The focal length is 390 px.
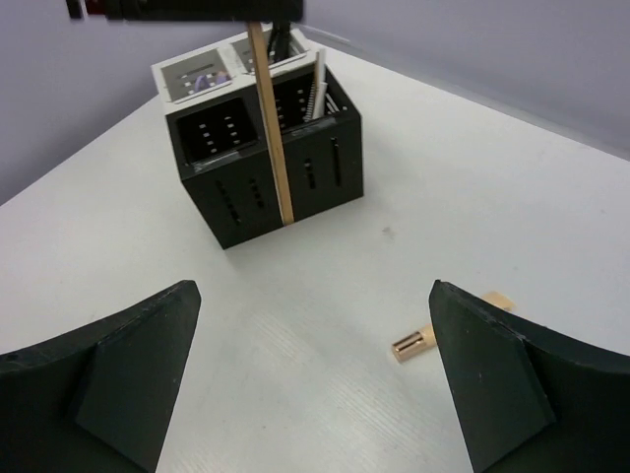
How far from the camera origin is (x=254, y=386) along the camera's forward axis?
37.7cm

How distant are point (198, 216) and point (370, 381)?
29.6 centimetres

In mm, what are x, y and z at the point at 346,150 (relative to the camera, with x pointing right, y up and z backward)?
(36, 89, -410)

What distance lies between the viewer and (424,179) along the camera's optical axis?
1.606 feet

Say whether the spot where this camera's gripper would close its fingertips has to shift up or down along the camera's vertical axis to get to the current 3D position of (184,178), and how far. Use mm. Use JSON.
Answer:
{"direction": "up", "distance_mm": 74}

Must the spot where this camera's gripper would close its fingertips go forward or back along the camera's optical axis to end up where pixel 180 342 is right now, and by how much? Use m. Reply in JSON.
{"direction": "back", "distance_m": 0.019}

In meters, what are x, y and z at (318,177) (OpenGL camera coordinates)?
(0.008, 0.063, -0.429)

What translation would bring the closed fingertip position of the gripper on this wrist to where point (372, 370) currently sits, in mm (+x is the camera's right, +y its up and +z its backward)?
(59, -109, -223)

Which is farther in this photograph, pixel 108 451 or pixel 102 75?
pixel 102 75

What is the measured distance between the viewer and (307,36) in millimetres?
725

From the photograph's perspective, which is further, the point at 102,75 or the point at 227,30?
the point at 227,30

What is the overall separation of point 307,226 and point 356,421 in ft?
0.733

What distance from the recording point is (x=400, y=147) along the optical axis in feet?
1.727

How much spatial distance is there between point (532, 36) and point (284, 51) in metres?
0.309

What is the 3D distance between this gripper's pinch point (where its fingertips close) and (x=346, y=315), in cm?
26.6

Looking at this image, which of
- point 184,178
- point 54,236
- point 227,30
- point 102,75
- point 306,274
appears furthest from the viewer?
point 227,30

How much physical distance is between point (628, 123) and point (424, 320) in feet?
1.206

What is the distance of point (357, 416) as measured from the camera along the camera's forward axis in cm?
35.1

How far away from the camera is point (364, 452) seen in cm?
33.4

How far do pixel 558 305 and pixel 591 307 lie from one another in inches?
1.15

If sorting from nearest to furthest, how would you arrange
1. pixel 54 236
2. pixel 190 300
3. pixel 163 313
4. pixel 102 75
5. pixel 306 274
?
pixel 163 313 → pixel 190 300 → pixel 306 274 → pixel 54 236 → pixel 102 75

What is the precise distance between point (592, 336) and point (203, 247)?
422 mm

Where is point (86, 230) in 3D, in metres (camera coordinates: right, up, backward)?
(-0.304, 0.007, -0.518)

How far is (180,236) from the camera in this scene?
0.491m

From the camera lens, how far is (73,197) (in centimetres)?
55.5

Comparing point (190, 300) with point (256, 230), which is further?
point (256, 230)

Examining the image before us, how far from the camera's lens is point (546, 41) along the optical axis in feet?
1.544
